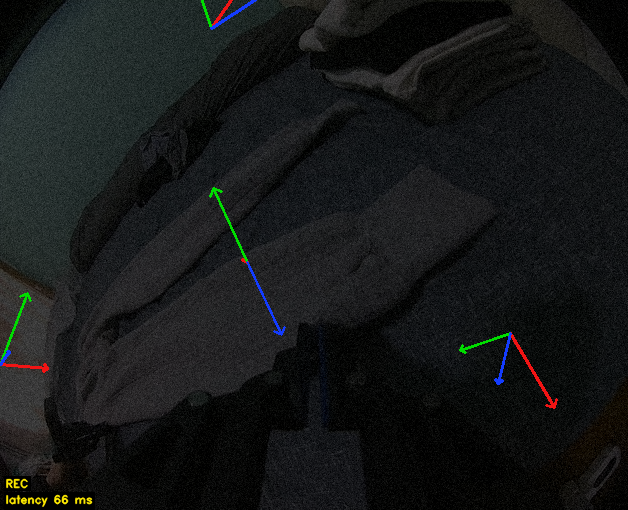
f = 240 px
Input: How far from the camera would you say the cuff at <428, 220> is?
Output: 5.7 inches
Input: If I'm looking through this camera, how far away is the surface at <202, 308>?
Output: 9.6 inches
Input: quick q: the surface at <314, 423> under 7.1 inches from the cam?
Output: yes
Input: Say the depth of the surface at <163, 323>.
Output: 11.1 inches
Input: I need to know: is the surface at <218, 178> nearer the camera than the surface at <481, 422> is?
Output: no
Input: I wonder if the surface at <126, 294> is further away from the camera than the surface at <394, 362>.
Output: yes
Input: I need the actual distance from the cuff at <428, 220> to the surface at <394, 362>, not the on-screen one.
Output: 3.6 inches
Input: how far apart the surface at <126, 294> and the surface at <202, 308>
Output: 12.2 inches
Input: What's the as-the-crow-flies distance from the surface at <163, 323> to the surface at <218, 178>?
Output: 11.6 inches
